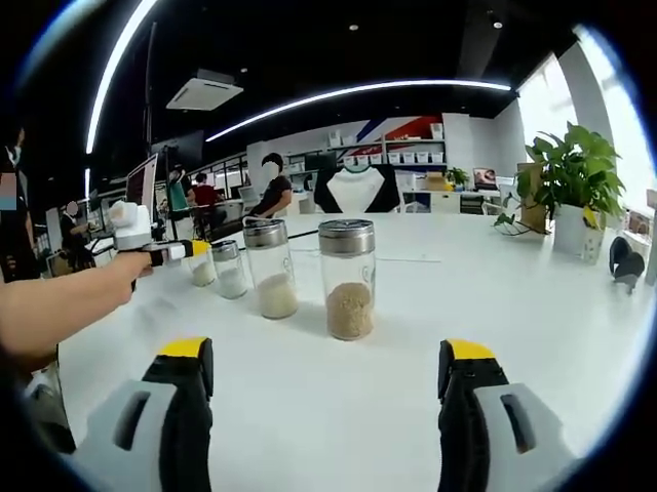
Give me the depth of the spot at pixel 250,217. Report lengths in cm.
195.5

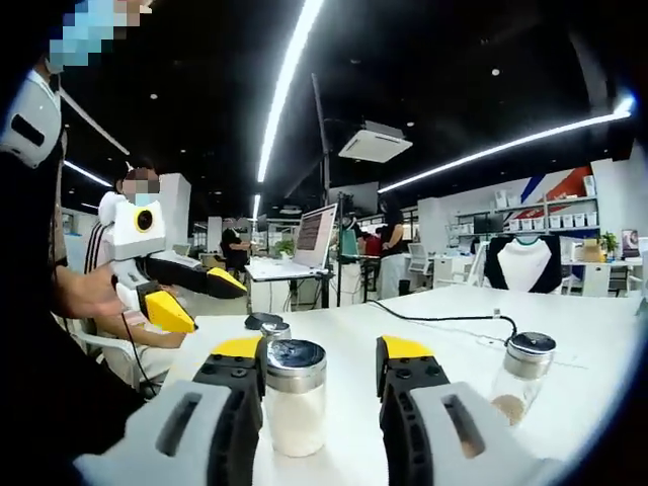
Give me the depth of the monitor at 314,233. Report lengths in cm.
88.6

